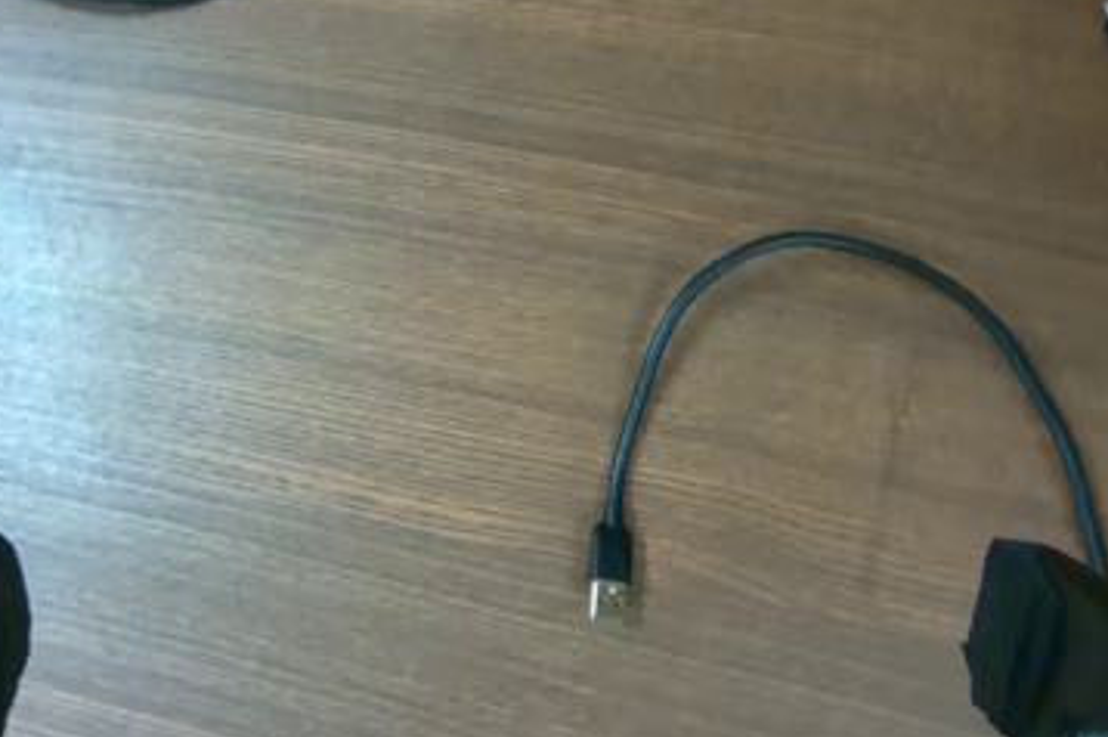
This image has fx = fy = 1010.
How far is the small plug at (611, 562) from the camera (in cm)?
35.8
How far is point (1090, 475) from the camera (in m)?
0.354
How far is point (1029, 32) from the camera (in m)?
0.406
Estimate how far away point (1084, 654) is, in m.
0.079
